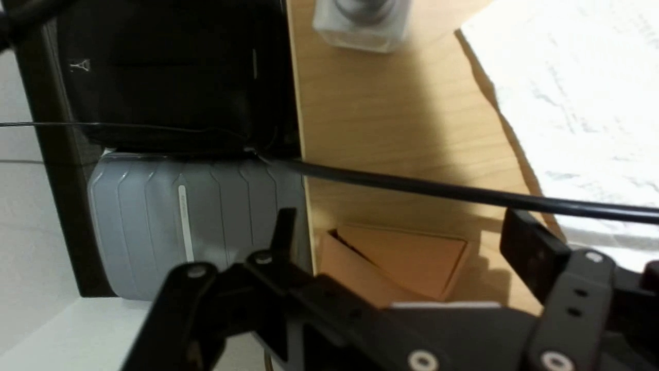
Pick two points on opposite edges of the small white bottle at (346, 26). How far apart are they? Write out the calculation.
Real size ≈ 2.9 cm
Edge pixels: (313, 26), (406, 26)
Apparent size = 406 - 313 = 93 px
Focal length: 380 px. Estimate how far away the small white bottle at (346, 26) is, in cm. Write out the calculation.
Distance from the camera = focal length * real size / apparent size = 380 * 2.9 / 93 = 11.8 cm
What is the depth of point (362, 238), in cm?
18.2
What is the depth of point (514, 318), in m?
0.093
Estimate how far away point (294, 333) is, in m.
0.097
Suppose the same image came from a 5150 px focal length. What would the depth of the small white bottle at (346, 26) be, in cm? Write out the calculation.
Distance from the camera = focal length * real size / apparent size = 5150 * 2.9 / 93 = 160.6 cm
